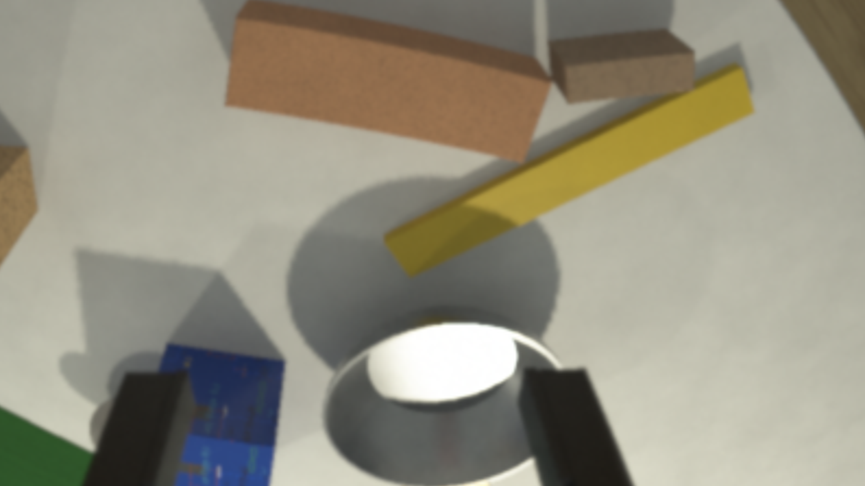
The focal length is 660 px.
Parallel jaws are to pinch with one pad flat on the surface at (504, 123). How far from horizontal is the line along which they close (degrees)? 90 degrees
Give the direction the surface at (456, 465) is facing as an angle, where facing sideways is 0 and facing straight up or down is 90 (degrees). 22 degrees
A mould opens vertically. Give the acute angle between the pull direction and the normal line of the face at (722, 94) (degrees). 0 degrees
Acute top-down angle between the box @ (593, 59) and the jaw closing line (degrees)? 12 degrees
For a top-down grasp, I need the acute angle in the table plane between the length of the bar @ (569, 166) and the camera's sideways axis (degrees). 29 degrees
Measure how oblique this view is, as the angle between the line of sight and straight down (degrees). 35 degrees
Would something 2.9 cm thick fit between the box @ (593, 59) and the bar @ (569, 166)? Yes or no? no
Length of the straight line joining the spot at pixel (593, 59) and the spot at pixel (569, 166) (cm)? 6.6 cm
